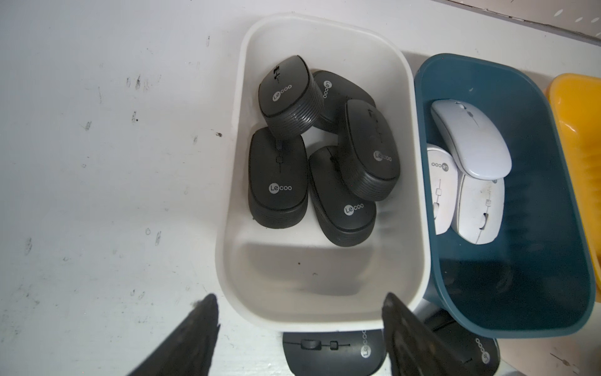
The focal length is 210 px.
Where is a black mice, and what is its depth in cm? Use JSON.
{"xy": [368, 158], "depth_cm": 18.1}
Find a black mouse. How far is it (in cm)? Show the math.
Location: (278, 180)
Opposite edges: (278, 141), (278, 228)
Span in pixels = 228 - 141 = 87 px
Physical span ~ 7.8 cm
Distance from the camera = focal length * physical span / span in pixels = 210 * 7.8 / 87 = 18.8 cm
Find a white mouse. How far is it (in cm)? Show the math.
Location: (472, 137)
Opposite edges: (453, 99), (494, 179)
Span in pixels = sqrt((494 - 453)**2 + (179 - 99)**2) = 90 px
Physical span ~ 10.1 cm
Distance from the camera = focal length * physical span / span in pixels = 210 * 10.1 / 90 = 23.6 cm
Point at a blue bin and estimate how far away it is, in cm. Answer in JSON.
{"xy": [514, 286], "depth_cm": 23.1}
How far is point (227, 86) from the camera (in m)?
0.241
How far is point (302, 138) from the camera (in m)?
0.225
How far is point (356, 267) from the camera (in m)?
0.217
